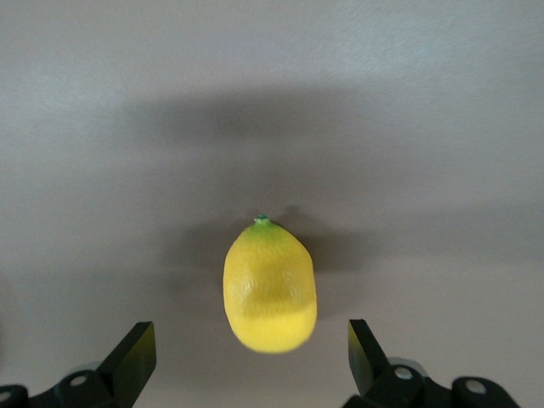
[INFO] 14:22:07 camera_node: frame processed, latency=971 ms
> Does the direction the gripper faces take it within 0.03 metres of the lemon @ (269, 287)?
Yes.
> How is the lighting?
The lighting is dim and soft, with blurry shadows across the surface.
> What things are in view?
A yellow lemon, two black gripper fingers and a plain grey surface are in view.
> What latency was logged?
971 ms
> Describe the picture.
A single yellow lemon with a greenish tip rests on a plain grey surface, with the black fingers of a gripper at the lower corners.
